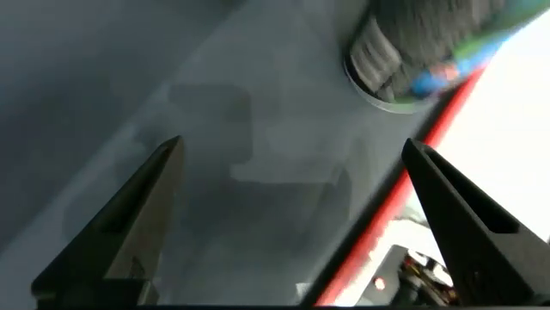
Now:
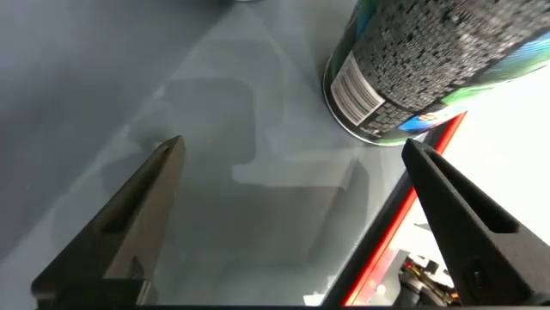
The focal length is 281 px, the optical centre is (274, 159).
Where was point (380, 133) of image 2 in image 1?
[393, 93]
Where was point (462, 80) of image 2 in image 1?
[469, 30]
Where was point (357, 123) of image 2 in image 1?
[372, 85]
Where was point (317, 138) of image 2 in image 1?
[335, 101]
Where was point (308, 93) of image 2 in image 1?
[328, 62]
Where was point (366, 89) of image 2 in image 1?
[384, 48]
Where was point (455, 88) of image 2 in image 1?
[463, 39]
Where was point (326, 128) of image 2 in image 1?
[343, 93]
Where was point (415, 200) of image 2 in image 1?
hidden
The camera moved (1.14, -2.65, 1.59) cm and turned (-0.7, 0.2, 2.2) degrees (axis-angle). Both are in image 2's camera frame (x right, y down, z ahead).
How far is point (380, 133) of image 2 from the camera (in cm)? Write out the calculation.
Same point in image 1: (393, 93)
Lens distortion: small
Without the rotation = (393, 93) rotated by (0.7, -0.2, -2.2) degrees = (390, 85)
Parallax in y = 85 - 133 = -48 px
Pixels from centre = 85 - 159 = -74 px
Depth = (focal length · move down - pixels from centre · move ahead) / parallax = (281 · (-2.65) - (-74) · 1.59) / (-48) = (-744.65 - (-117.66)) / (-48) = -626.99 / (-48) = 13.1 cm
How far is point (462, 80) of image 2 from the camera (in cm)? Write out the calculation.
Same point in image 1: (469, 30)
Lens distortion: small
Without the rotation = (469, 30) rotated by (0.7, -0.2, -2.2) degrees = (464, 19)
Parallax in y = 19 - 80 = -61 px
Pixels from centre = 19 - 159 = -140 px
Depth = (focal length · move down - pixels from centre · move ahead) / parallax = (281 · (-2.65) - (-140) · 1.59) / (-61) = (-744.65 - (-222.6)) / (-61) = -522.05 / (-61) = 8.6 cm
